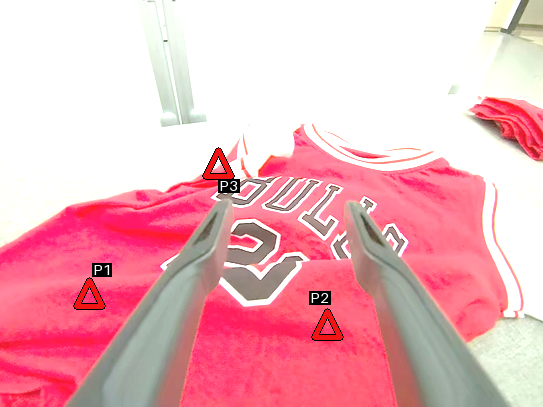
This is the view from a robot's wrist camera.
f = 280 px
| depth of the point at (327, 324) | 17.0cm |
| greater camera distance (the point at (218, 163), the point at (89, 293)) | The point at (218, 163) |
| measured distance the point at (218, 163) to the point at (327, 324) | 19.7cm |
